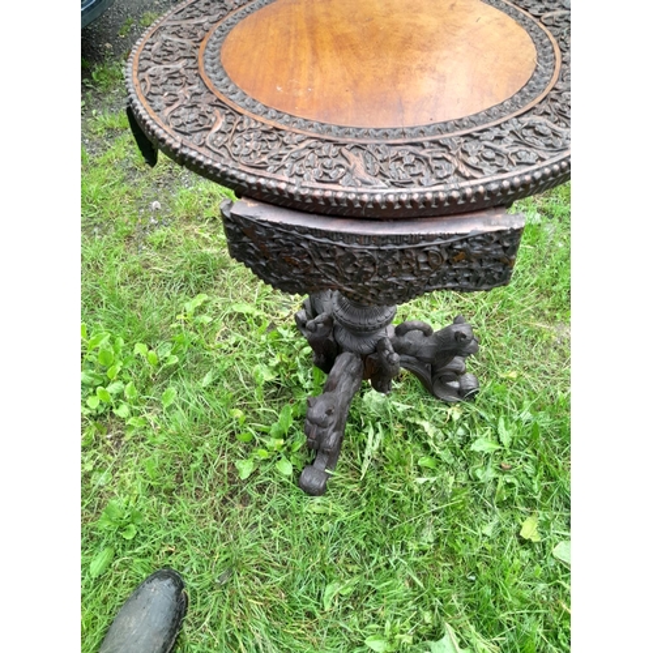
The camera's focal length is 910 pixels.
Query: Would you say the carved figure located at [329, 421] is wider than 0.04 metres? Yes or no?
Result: Yes
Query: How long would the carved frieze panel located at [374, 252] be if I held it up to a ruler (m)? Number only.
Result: 0.41
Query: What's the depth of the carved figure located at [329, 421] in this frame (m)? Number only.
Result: 1.77
